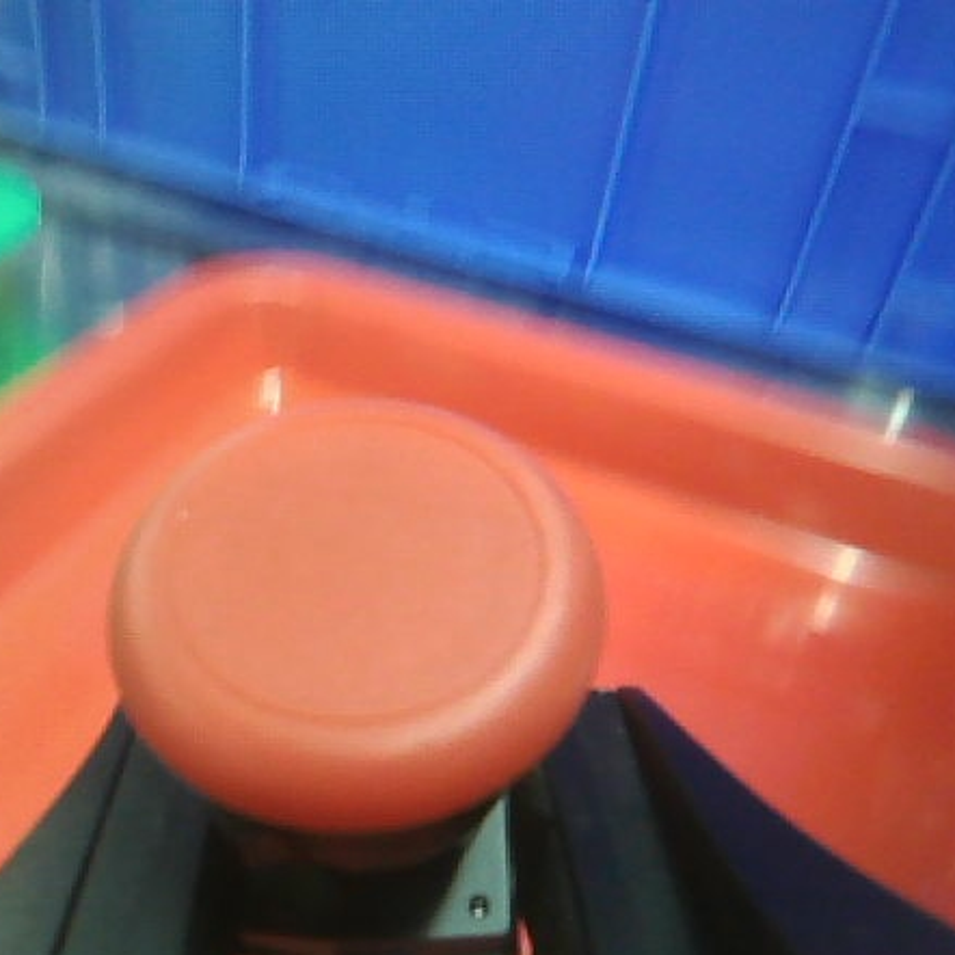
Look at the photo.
How broad is the red button at (361, 593)? (in millimeters)
Side to side, the width of the red button at (361, 593) is about 36 millimetres.
